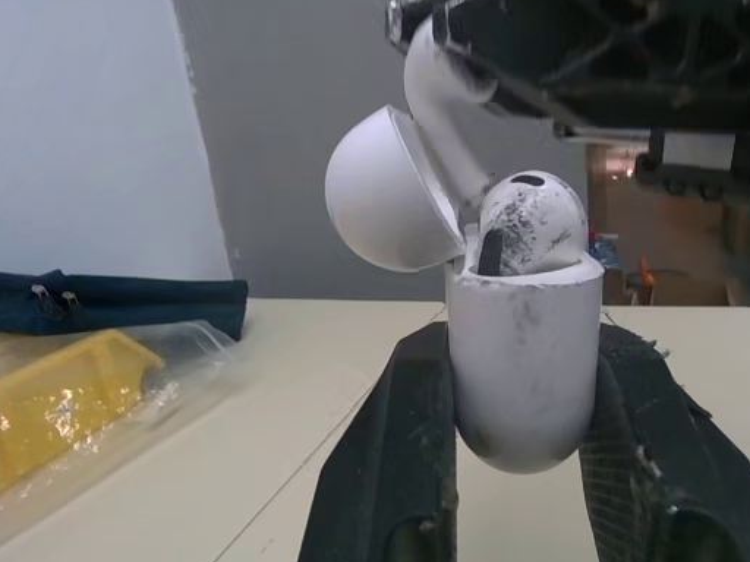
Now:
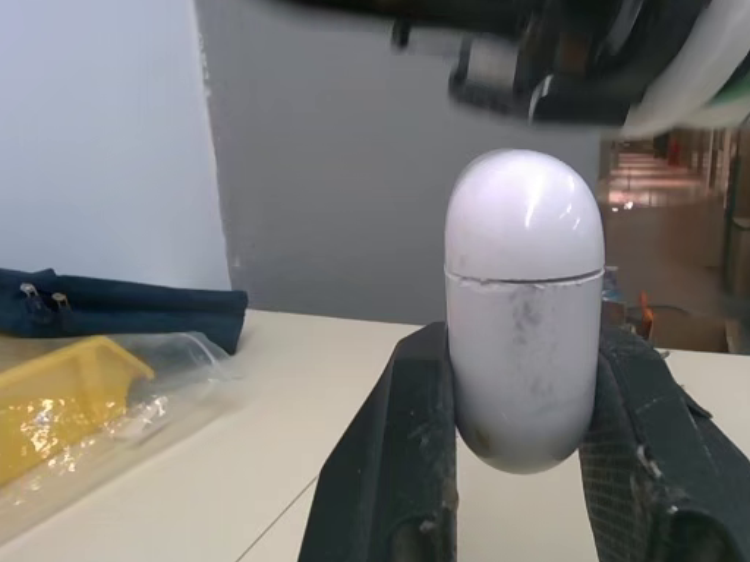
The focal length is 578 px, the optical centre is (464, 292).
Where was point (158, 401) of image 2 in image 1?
[170, 386]
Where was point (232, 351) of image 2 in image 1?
[237, 338]
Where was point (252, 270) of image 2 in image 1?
[251, 258]
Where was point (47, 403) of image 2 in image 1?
[67, 392]
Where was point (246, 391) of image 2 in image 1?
[252, 373]
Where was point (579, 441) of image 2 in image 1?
on the gripper
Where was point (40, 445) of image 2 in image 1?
[64, 431]
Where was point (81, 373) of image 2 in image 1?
[96, 365]
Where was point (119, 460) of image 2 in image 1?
[137, 441]
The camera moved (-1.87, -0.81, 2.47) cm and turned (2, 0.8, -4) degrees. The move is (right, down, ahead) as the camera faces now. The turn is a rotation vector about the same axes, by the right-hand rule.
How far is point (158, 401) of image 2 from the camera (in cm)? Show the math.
In image 1: (170, 386)
Lens distortion: small
With the camera's turn undone = (170, 386) rotated by (-2, -0.8, 4) degrees = (151, 386)
Shift in y = 386 - 401 = -15 px
Pixels from centre = 386 - 292 = 94 px
Depth = (focal length · move down - pixels from centre · move ahead) / shift = (578 · (-0.81) - 94 · 2.47) / (-15) = (-468.18 - 232.18) / (-15) = -700.36 / (-15) = 46.7 cm
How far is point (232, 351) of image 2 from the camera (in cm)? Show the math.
In image 1: (237, 338)
Lens distortion: small
With the camera's turn undone = (237, 338) rotated by (-2, -0.8, 4) degrees = (224, 342)
Shift in y = 342 - 351 = -9 px, too small to triangulate
Estimated depth ≈ 61.6 cm
